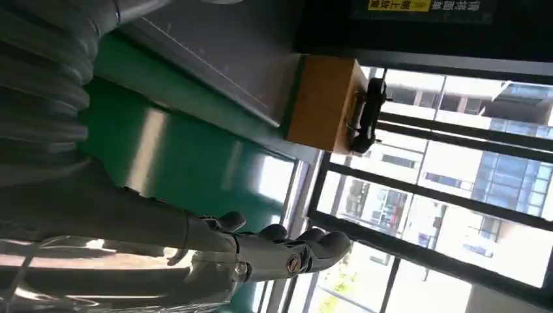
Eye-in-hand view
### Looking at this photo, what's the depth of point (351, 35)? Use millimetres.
471

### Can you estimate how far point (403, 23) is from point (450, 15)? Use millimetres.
64

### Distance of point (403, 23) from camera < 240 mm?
no

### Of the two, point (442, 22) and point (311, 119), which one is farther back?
point (311, 119)

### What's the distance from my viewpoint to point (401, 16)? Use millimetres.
441

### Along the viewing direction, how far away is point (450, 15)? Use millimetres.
412

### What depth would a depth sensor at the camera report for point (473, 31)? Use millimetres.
402

